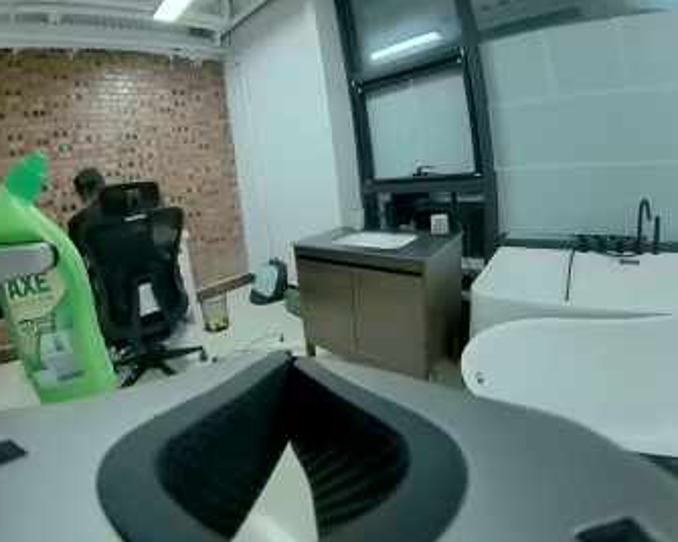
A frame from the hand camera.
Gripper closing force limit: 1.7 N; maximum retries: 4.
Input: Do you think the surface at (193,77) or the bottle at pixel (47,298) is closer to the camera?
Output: the bottle at pixel (47,298)
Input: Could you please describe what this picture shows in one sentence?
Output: A gripper holds a green bottle in a room with a brick wall, a black office chair, a sink cabinet and white bathtubs.
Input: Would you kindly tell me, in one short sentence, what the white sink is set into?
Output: The white sink is set into the top of the brown cabinet.
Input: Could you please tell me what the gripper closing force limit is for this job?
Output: 1.7 N
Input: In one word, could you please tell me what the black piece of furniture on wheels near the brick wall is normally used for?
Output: Sitting
